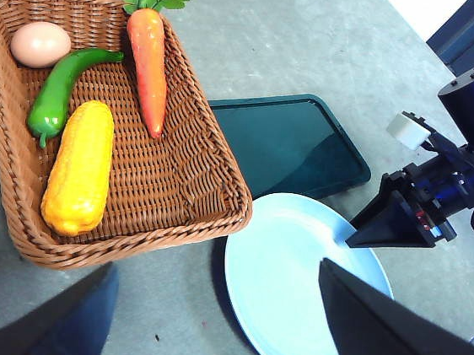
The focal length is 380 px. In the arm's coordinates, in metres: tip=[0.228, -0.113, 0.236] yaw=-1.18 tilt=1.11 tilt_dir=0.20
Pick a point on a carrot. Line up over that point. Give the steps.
Carrot: pixel (148, 56)
Spot straight below the gripper: below the image
Gap right in the image ≈ -0.031 m
Gap up in the image ≈ 0.310 m
Image right, in the arm's axes = (cos(yaw), sin(yaw)) = (cos(-1.18), sin(-1.18)) = (0.381, -0.925)
Image up, in the arm's axes = (-sin(yaw), cos(yaw)) = (0.925, 0.381)
Move = gap right × image right + gap up × image up = -0.031 × (0.381, -0.925) + 0.310 × (0.925, 0.381) = (0.275, 0.147) m
Target = tip + move = (0.228, -0.113) + (0.275, 0.147) = (0.503, 0.034) m
Distance to move = √(0.275² + 0.147²) = 0.312 m
Lined up already (within 0.02 m)? 0.312 ≥ 0.02, so no
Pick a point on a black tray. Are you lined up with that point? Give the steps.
Black tray: pixel (288, 144)
Spot straight below the gripper: below the image
Gap right in the image ≈ 0.178 m
Gap up in the image ≈ 0.319 m
Image right, in the arm's axes = (cos(yaw), sin(yaw)) = (cos(-1.18), sin(-1.18)) = (0.381, -0.925)
Image up, in the arm's axes = (-sin(yaw), cos(yaw)) = (0.925, 0.381)
Move = gap right × image right + gap up × image up = 0.178 × (0.381, -0.925) + 0.319 × (0.925, 0.381) = (0.363, -0.043) m
Target = tip + move = (0.228, -0.113) + (0.363, -0.043) = (0.591, -0.156) m
Distance to move = √(0.363² + (-0.043)²) = 0.366 m
Lined up (within 0.02 m)? 0.366 ≥ 0.02, so no
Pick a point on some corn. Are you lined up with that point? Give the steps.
Corn: pixel (78, 169)
Spot straight below the gripper: below the image
Gap right in the image ≈ -0.064 m
Gap up in the image ≈ 0.147 m
Image right, in the arm's axes = (cos(yaw), sin(yaw)) = (cos(-1.18), sin(-1.18)) = (0.381, -0.925)
Image up, in the arm's axes = (-sin(yaw), cos(yaw)) = (0.925, 0.381)
Move = gap right × image right + gap up × image up = -0.064 × (0.381, -0.925) + 0.147 × (0.925, 0.381) = (0.112, 0.115) m
Target = tip + move = (0.228, -0.113) + (0.112, 0.115) = (0.340, 0.002) m
Distance to move = √(0.112² + 0.115²) = 0.161 m
Lined up (within 0.02 m)? 0.161 ≥ 0.02, so no
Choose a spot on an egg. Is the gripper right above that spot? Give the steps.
Egg: pixel (39, 43)
Spot straight below the gripper: below the image
Gap right in the image ≈ -0.134 m
Gap up in the image ≈ 0.288 m
Image right, in the arm's axes = (cos(yaw), sin(yaw)) = (cos(-1.18), sin(-1.18)) = (0.381, -0.925)
Image up, in the arm's axes = (-sin(yaw), cos(yaw)) = (0.925, 0.381)
Move = gap right × image right + gap up × image up = -0.134 × (0.381, -0.925) + 0.288 × (0.925, 0.381) = (0.215, 0.234) m
Target = tip + move = (0.228, -0.113) + (0.215, 0.234) = (0.443, 0.121) m
Distance to move = √(0.215² + 0.234²) = 0.318 m
Lined up (within 0.02 m)? 0.318 ≥ 0.02, so no
